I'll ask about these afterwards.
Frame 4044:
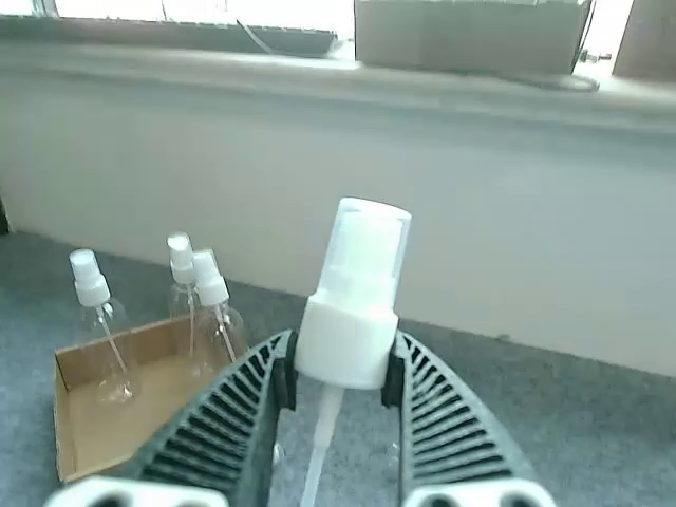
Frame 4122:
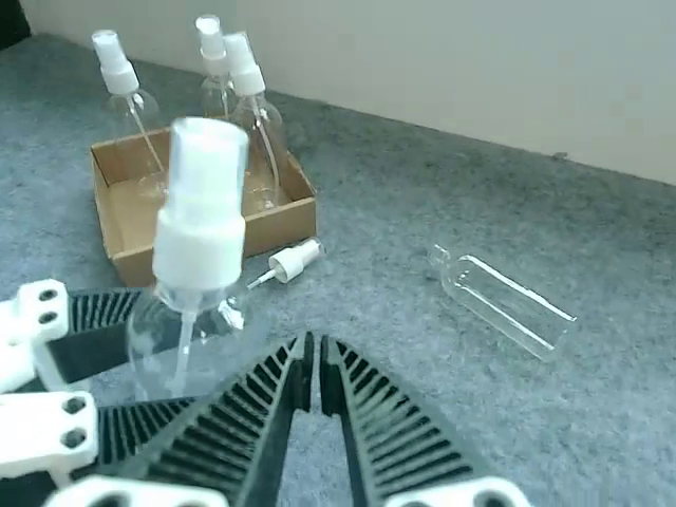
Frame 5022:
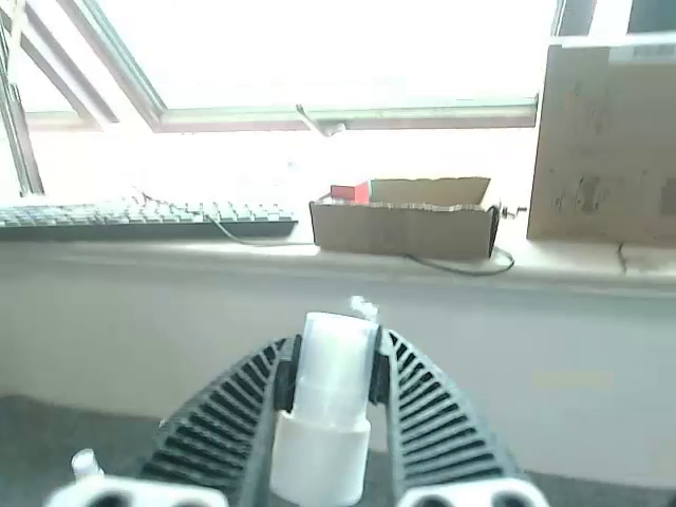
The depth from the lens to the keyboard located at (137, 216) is 649mm.
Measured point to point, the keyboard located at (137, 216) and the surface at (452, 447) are 645mm apart.
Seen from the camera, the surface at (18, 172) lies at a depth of 1015mm.
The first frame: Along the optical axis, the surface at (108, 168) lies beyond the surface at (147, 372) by 140mm.
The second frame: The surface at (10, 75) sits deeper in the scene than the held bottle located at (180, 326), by 456mm.
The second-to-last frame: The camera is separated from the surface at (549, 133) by 471mm.
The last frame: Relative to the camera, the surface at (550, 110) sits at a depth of 454mm.
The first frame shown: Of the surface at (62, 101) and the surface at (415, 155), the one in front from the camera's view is the surface at (415, 155).
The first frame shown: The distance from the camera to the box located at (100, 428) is 404mm.
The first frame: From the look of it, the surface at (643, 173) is 403mm from the camera.
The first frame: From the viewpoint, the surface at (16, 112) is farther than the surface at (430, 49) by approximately 224mm.
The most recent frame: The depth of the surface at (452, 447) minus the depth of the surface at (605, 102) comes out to -352mm.
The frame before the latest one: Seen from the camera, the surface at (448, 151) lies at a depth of 488mm.
